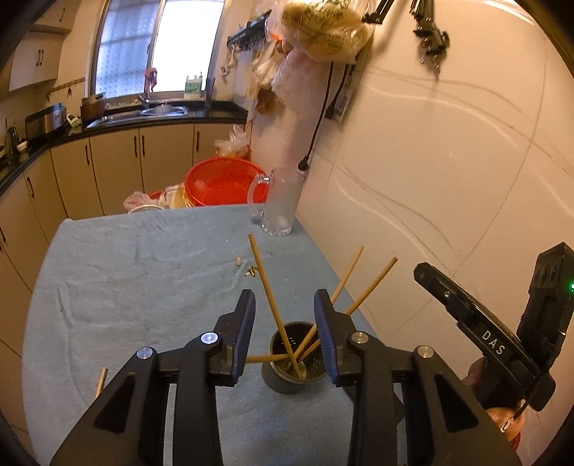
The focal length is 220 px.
Input: Please tell me the depth of pixel [245, 58] as seen from the camera. Roughly is fine.
Output: 115 centimeters
Input: How far does the dark holder @ [293, 362] lie from the point of view of this shot? Roughly is fine.
Output: 24 centimeters
Input: What distance is pixel [115, 192] from the camera at? Roughly is fine.
Output: 119 centimeters
